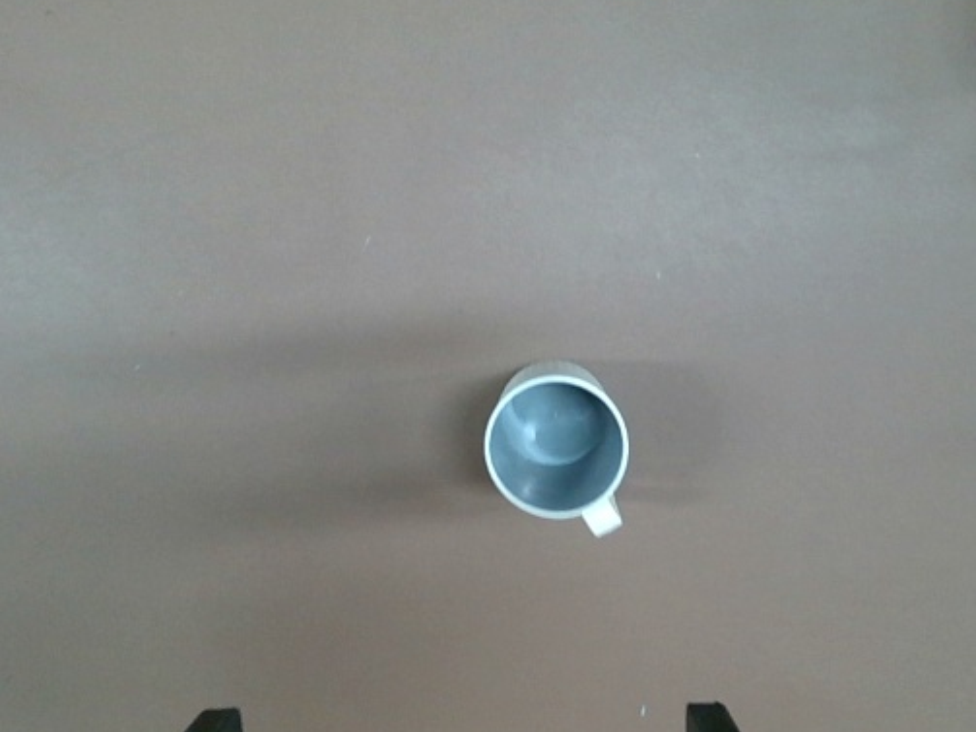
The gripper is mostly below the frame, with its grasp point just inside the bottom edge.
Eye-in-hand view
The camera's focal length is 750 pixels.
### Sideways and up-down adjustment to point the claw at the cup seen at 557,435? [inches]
right 1.7 inches; up 1.0 inches

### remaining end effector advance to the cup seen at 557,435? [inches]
14.0 inches

